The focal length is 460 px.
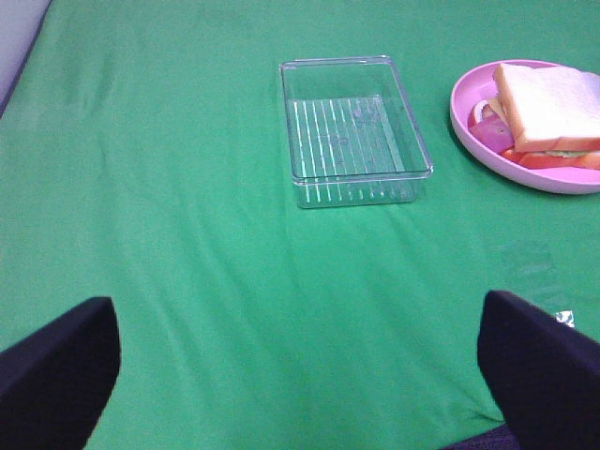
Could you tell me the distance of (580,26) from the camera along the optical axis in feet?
2.270

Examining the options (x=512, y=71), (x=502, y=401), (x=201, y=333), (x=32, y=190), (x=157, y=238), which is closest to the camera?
(x=502, y=401)

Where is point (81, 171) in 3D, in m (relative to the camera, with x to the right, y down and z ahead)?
(-0.230, -0.035, 0.493)

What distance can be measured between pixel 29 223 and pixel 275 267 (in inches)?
9.52

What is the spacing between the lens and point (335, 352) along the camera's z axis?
37.2 cm

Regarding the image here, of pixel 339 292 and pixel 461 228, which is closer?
pixel 339 292

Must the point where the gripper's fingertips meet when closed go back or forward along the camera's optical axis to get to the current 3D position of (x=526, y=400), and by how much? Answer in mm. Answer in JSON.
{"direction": "back", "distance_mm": 20}

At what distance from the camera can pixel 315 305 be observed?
39.8 cm

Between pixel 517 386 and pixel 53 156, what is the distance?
51.9cm

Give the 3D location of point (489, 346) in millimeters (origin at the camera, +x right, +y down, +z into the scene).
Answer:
(48, 35, 116)

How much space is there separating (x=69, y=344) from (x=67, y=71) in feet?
1.972

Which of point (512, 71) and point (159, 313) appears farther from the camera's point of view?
point (512, 71)

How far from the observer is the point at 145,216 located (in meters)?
0.456

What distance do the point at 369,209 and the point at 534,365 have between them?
1.215 ft

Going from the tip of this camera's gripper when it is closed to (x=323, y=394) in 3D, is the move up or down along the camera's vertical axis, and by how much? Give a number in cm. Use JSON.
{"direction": "down", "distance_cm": 11.2}

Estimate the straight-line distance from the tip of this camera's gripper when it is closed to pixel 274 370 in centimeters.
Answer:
26.1

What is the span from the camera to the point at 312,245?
437 millimetres

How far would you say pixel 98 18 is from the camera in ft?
2.261

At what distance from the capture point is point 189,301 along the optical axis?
0.398 metres

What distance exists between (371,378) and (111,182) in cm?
32.1

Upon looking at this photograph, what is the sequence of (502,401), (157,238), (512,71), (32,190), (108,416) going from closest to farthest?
(502,401), (108,416), (157,238), (32,190), (512,71)

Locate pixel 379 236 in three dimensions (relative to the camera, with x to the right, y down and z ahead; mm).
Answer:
(78, 31, 444)

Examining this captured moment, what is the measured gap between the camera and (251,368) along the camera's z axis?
363 mm

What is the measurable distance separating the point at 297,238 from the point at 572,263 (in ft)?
0.831

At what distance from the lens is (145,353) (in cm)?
36.9

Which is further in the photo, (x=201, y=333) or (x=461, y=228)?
(x=461, y=228)

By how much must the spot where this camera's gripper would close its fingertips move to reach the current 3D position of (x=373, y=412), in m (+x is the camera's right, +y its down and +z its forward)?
(0.056, 0.122, 0.224)
